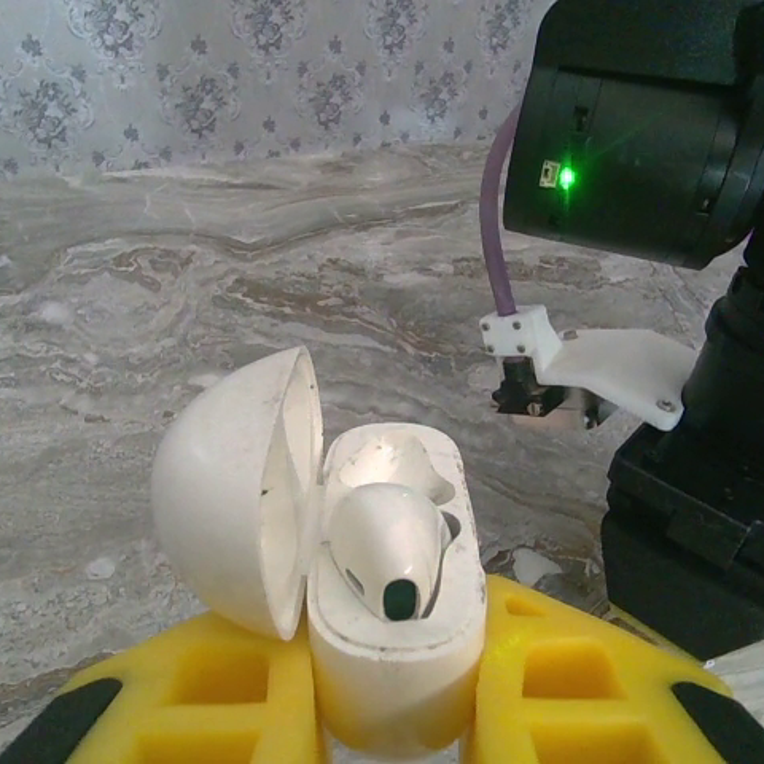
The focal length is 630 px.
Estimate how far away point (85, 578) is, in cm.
24.2
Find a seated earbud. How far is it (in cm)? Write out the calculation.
Location: (389, 534)
Endpoints: (368, 608), (403, 485)
Apparent size = sqrt((403 - 368)^2 + (608 - 485)^2) = 128 px
True size: about 1.4 cm
Distance = focal length * true size / apparent size = 630 * 1.4 / 128 = 6.9 cm
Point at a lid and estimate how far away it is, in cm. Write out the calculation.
Location: (237, 460)
Endpoints: (151, 480), (313, 495)
Apparent size = sqrt((313 - 151)^2 + (495 - 480)^2) = 163 px
True size: about 1.9 cm
Distance = focal length * true size / apparent size = 630 * 1.9 / 163 = 7.3 cm
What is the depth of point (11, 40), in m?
0.422
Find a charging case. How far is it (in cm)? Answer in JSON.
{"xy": [244, 494], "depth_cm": 6.4}
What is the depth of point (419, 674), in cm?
6.2
